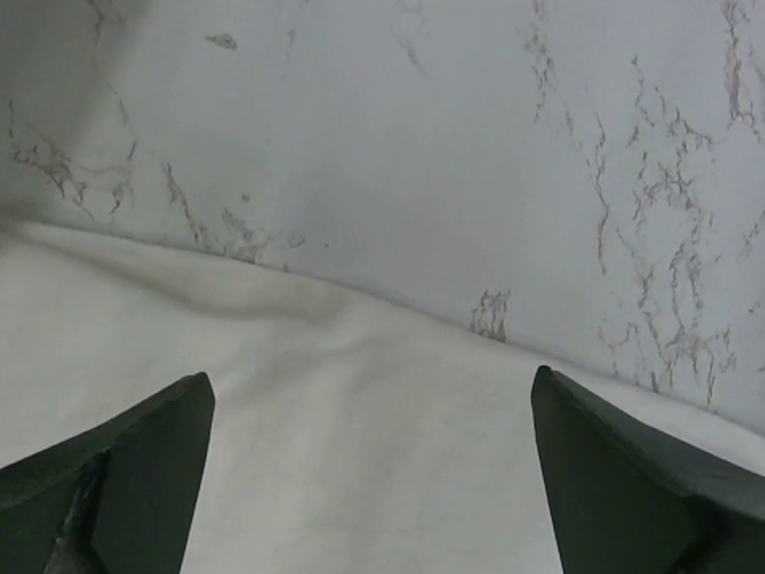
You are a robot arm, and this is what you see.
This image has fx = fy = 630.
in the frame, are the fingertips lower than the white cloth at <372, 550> No.
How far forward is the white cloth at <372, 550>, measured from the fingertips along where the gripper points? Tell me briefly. 0.007 m or so.
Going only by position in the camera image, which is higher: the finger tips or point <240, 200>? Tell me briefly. In the camera image, point <240, 200> appears higher than the finger tips.
